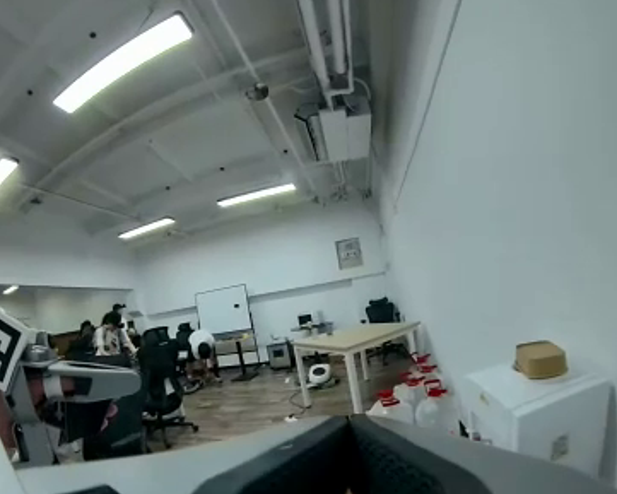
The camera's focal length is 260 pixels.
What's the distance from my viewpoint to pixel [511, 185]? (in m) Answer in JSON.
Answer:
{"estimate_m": 0.73}
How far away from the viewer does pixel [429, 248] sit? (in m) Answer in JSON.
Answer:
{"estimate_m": 1.89}
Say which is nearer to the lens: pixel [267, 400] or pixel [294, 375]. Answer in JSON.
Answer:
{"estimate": "pixel [267, 400]"}
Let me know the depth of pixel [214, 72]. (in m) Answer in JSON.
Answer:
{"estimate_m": 2.54}
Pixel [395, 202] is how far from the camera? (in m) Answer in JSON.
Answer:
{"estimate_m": 3.04}
